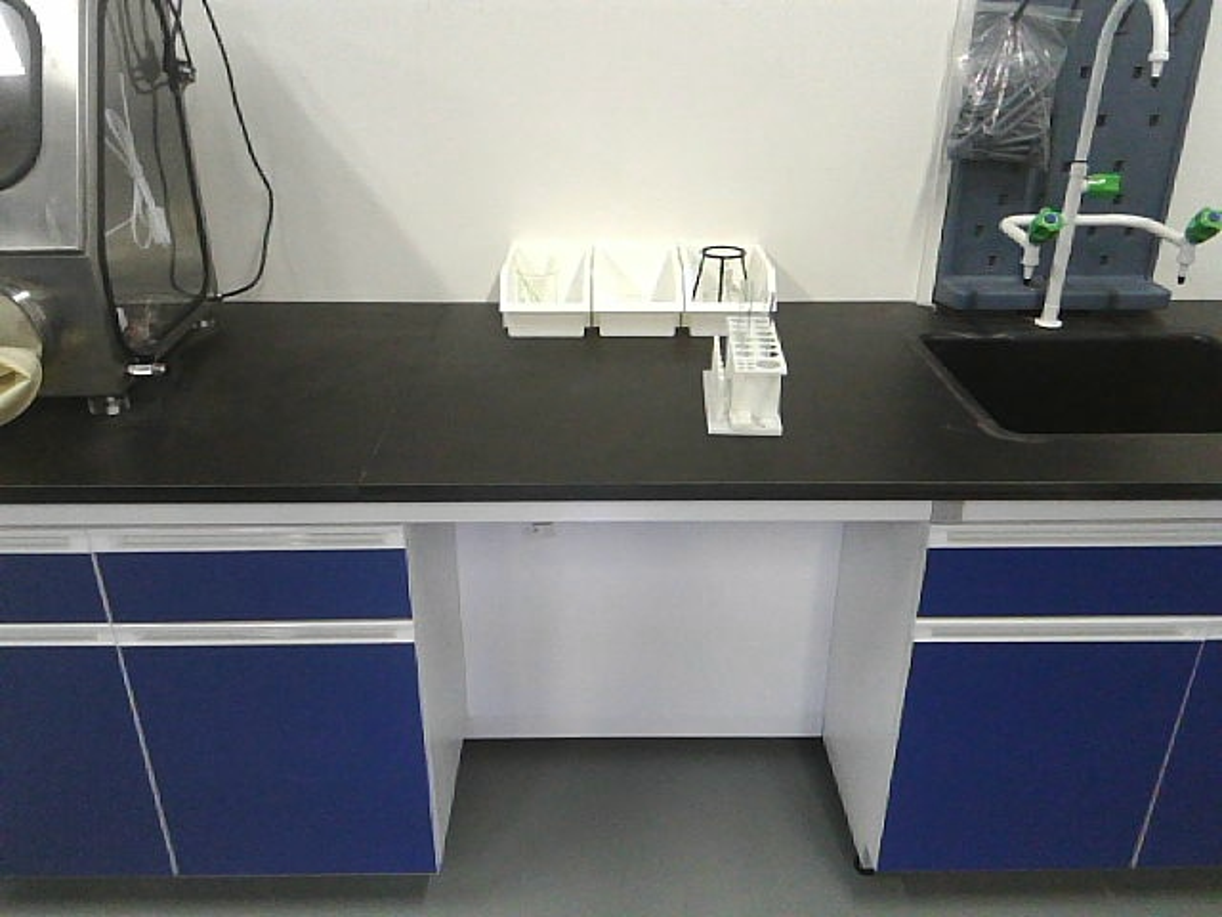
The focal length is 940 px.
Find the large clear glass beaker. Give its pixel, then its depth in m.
(535, 285), 1.724 m
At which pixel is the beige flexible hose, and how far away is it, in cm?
(21, 356), 122.6 cm
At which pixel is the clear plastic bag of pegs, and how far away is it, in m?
(1011, 54), 1.580 m
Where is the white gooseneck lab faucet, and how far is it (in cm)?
(1026, 235), 144.7 cm
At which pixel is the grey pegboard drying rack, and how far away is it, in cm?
(1140, 121), 163.2 cm
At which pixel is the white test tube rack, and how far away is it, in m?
(743, 386), 1.262 m
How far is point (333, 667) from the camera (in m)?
1.29
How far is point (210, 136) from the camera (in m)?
1.70
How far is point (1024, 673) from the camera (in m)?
1.29
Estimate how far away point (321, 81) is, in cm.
166.0
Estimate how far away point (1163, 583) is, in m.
1.21
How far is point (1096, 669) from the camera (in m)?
1.27
